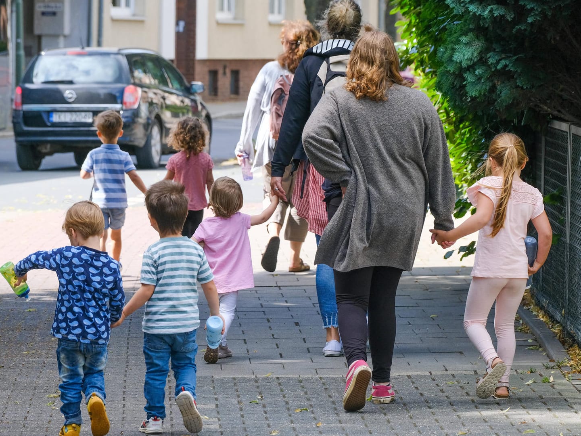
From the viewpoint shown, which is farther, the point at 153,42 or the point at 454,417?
the point at 153,42

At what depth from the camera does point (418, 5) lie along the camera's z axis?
569 inches

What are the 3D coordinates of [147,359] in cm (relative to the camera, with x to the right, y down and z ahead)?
(-62, 61, 885)

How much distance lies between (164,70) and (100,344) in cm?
2585

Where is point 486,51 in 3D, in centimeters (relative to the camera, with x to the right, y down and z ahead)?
(107, -91, 1115)

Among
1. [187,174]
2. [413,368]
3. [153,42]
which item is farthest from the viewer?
[153,42]

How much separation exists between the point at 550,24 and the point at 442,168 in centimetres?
171

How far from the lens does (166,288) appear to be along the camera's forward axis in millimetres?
8780

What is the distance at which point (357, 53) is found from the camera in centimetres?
950

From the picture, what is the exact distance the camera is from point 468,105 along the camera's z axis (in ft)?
38.7

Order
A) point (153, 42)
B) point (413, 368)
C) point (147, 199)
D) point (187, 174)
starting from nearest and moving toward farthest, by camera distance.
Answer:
point (147, 199), point (413, 368), point (187, 174), point (153, 42)

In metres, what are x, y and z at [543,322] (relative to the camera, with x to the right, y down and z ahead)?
(1.59, 0.65, 12.80)

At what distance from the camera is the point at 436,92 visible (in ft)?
49.4

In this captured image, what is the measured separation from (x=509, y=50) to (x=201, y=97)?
62.4m

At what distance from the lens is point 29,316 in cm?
1373

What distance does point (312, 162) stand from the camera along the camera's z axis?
31.0 feet

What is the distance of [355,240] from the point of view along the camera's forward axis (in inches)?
368

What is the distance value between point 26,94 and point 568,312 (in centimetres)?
2081

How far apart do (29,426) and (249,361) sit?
2511 millimetres

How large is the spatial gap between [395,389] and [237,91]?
225 ft

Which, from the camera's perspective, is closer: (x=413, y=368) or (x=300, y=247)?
(x=413, y=368)

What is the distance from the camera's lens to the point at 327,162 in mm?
9352

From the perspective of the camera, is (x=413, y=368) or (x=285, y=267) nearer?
(x=413, y=368)
